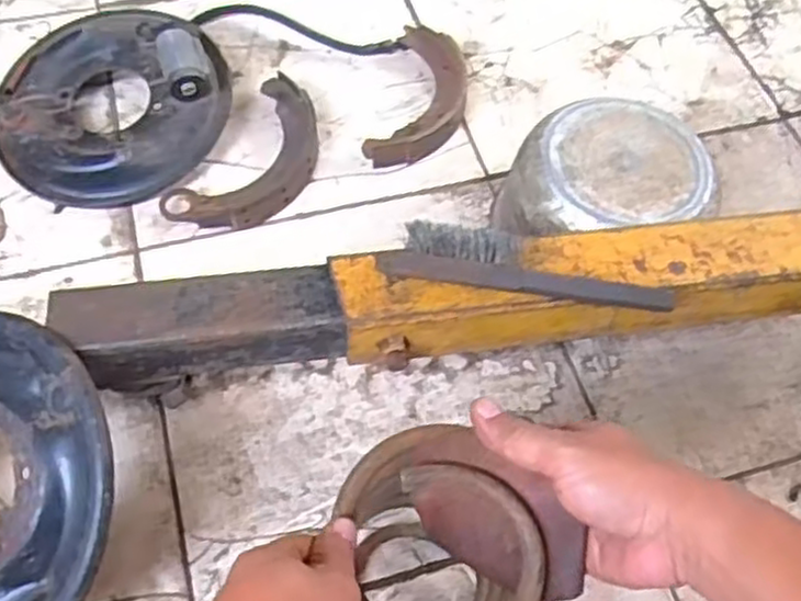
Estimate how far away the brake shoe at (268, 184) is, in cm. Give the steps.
Edge pixels: (294, 82), (170, 221)
Actual span across the line of sight ≈ 21.2 cm
Span in the image = √((294 − 170)² + (221 − 82)²) = 186 px
Focal length ≈ 800 px
Distance = focal length × actual span / span in the image = 800 × 21.2 / 186 = 91.2 cm
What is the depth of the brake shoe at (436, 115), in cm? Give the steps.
Edge pixels: (431, 28), (381, 168)
Actual span across the line of sight ≈ 17.9 cm
Span in the image = √((431 − 381)² + (168 − 28)²) = 149 px
Distance = focal length × actual span / span in the image = 800 × 17.9 / 149 = 96.1 cm
